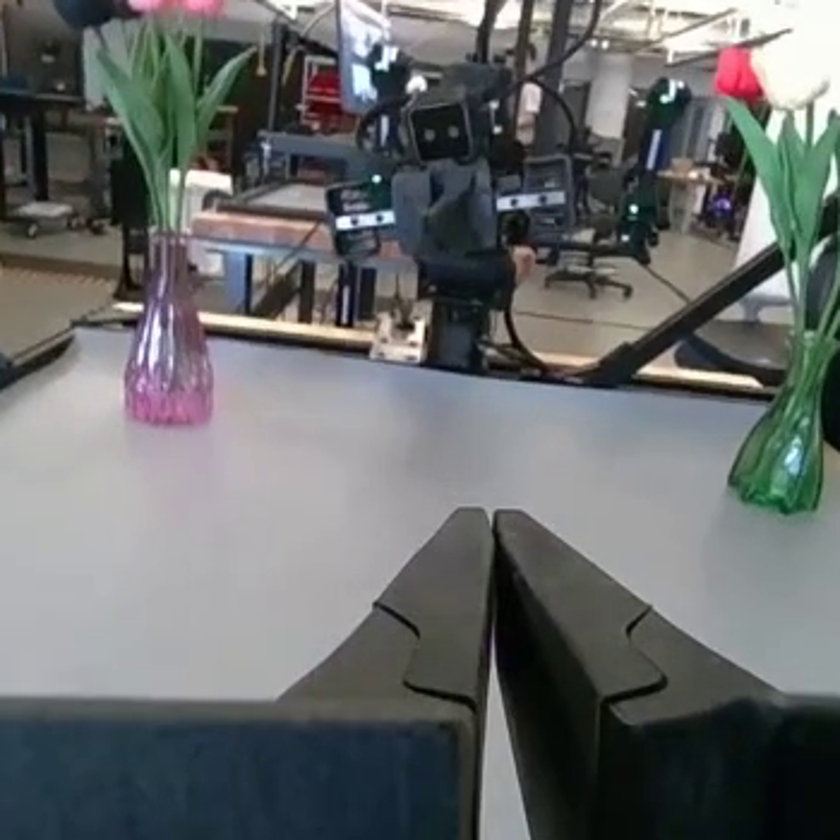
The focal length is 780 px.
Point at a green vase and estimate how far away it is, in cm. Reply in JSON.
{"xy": [781, 459], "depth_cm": 56.7}
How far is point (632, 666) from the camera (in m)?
0.063
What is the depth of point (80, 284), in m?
4.343
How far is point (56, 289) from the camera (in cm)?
423.8
